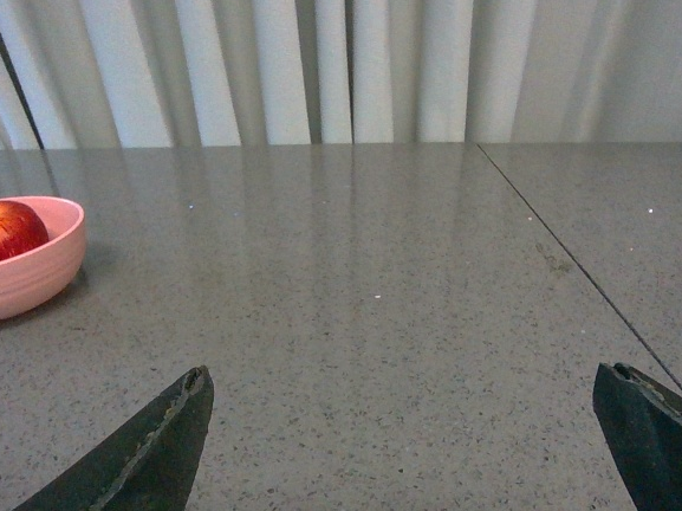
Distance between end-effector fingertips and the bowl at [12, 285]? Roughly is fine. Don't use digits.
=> twelve inches
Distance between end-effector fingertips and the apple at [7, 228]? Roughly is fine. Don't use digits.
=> thirteen inches
